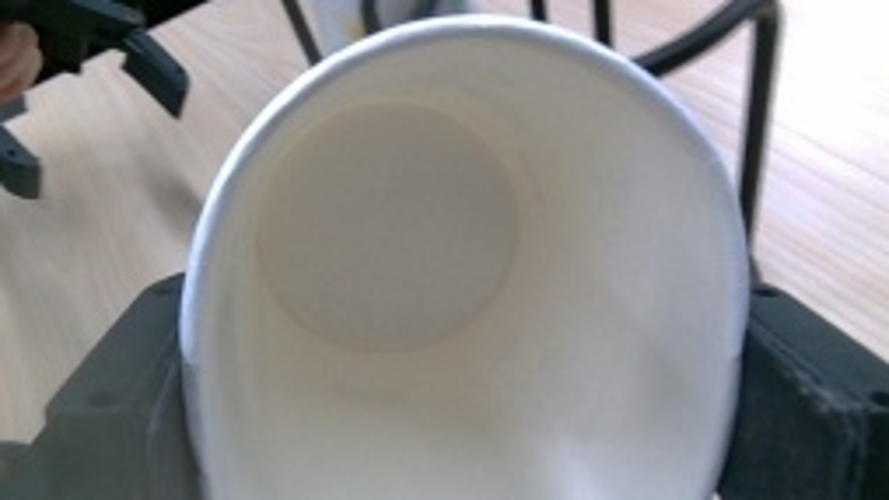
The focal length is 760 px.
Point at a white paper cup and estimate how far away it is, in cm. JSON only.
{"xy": [467, 284], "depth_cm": 14.6}
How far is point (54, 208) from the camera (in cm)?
43.0
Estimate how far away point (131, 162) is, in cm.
44.4
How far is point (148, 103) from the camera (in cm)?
49.3
